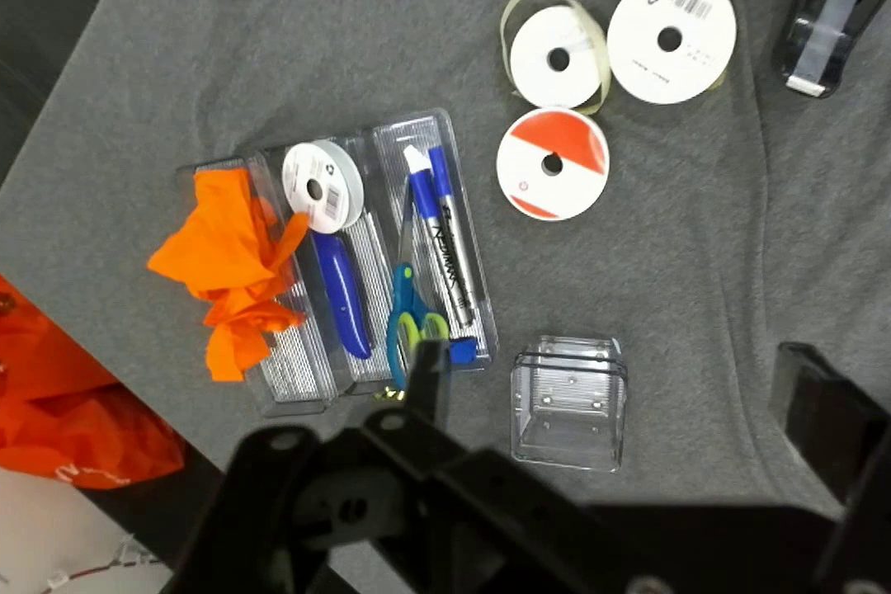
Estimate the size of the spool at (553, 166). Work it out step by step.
Real size ≈ 9.9 cm
Edges: (553, 108), (553, 220)
Size in pixels = 220 − 108 = 112 px
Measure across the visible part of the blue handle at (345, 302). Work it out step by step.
Real size ≈ 12.3 cm
Edges: (327, 234), (360, 358)
Size in pixels = √((360 − 327)² + (358 − 234)²) = 128 px
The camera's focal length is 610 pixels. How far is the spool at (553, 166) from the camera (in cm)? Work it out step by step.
Depth = focal length × real size ÷ size in pixels = 610 × 9.9 ÷ 112 = 53.9 cm
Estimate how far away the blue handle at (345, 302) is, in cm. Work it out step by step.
Depth = focal length × real size ÷ size in pixels = 610 × 12.3 ÷ 128 = 58.6 cm
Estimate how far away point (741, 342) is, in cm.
58.8
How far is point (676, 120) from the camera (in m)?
0.538
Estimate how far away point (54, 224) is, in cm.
70.3
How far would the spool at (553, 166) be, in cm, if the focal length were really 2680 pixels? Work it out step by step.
Depth = focal length × real size ÷ size in pixels = 2680 × 9.9 ÷ 112 = 236.9 cm
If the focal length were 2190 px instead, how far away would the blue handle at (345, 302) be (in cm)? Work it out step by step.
Depth = focal length × real size ÷ size in pixels = 2190 × 12.3 ÷ 128 = 210.4 cm
